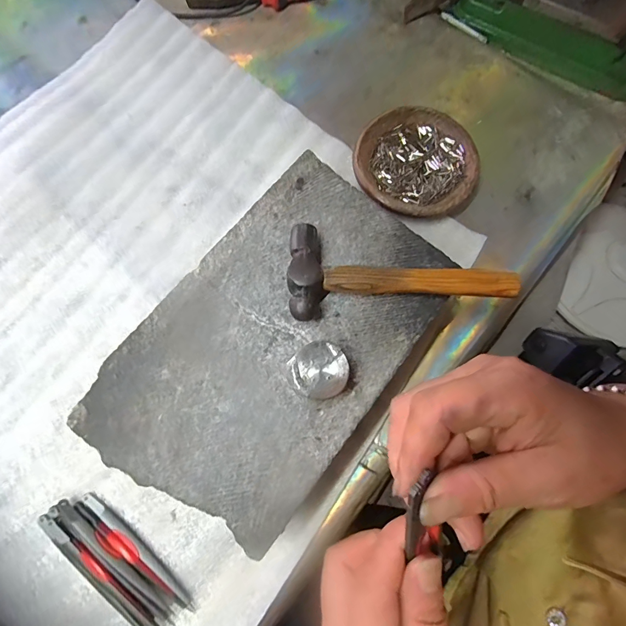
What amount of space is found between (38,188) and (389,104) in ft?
1.115

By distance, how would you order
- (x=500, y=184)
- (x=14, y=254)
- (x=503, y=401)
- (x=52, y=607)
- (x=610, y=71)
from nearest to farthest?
(x=503, y=401)
(x=52, y=607)
(x=14, y=254)
(x=500, y=184)
(x=610, y=71)

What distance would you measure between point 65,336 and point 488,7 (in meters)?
0.536

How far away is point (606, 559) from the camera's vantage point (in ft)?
0.777

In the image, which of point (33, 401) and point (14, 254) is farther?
point (14, 254)

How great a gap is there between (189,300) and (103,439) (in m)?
0.100

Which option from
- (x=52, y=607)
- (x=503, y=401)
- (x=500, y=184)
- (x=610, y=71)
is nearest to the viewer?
(x=503, y=401)

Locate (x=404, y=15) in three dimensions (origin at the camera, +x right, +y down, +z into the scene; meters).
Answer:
(0.099, -0.322, 0.404)

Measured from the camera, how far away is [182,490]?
222mm

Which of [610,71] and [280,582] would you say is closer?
[280,582]

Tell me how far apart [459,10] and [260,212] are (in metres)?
0.370

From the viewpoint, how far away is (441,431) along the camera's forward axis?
159mm

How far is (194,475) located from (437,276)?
0.198 m

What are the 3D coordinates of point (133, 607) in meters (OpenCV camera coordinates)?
(-0.120, 0.197, 0.249)

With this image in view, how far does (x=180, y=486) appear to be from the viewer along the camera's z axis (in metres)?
0.222

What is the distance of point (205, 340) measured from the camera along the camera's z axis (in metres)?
0.245

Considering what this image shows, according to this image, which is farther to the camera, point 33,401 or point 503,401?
point 33,401

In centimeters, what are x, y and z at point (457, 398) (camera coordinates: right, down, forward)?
(6.2, 3.7, 16.0)

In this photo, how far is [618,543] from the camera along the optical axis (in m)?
0.235

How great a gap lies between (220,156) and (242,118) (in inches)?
1.85

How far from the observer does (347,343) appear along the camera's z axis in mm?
249

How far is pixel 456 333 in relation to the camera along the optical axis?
1.021 feet

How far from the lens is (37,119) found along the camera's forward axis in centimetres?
35.1
